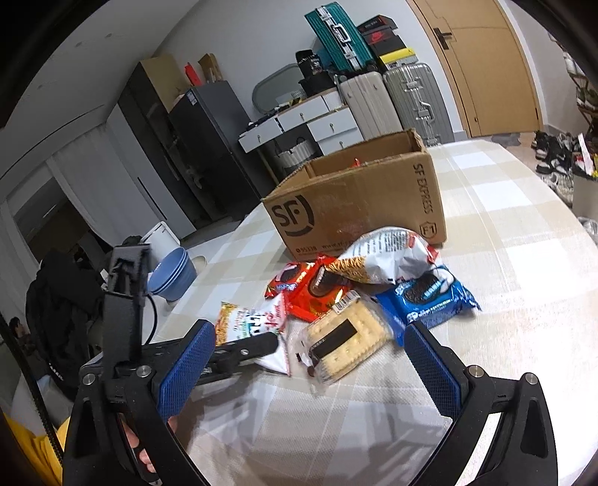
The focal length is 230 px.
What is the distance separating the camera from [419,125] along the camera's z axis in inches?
49.27

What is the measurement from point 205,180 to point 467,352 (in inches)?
104.53

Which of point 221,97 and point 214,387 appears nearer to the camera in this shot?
point 214,387

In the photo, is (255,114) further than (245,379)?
Yes

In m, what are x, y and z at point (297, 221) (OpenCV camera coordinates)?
(-0.014, -0.043, 0.268)

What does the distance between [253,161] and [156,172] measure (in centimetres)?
158.2

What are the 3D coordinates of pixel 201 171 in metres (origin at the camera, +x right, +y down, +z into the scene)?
(-1.167, -0.947, 2.155)

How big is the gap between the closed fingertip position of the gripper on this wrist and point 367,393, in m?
0.08

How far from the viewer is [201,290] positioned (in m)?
0.44

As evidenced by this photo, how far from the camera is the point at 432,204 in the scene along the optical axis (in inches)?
7.53

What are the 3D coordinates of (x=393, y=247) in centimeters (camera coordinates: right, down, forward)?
(6.7, -0.9, 17.4)

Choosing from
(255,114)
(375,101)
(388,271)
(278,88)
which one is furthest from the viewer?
(255,114)

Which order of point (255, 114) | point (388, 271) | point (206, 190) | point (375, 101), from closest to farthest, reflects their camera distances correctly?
point (388, 271) → point (375, 101) → point (255, 114) → point (206, 190)

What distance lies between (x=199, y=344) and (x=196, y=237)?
10.438 ft

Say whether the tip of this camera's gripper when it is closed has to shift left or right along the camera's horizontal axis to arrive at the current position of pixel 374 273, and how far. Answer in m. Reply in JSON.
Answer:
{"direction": "right", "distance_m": 0.052}

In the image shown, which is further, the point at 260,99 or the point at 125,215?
the point at 125,215

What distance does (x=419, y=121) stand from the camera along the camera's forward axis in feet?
4.03

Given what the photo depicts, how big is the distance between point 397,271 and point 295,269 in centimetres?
12.5

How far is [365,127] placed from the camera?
1.42 metres

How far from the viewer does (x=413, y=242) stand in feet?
0.54

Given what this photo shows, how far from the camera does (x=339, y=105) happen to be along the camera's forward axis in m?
1.39

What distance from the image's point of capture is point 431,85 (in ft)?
3.33

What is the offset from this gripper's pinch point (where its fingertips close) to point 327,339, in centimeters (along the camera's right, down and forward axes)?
(1.3, 2.8, 4.7)

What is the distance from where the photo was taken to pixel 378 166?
18.8 centimetres

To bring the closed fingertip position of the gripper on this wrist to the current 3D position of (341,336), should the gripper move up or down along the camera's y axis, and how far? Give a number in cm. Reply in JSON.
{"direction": "down", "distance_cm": 2.5}

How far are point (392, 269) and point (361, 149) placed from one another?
0.23 m

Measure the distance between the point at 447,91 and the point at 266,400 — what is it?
2.26 metres
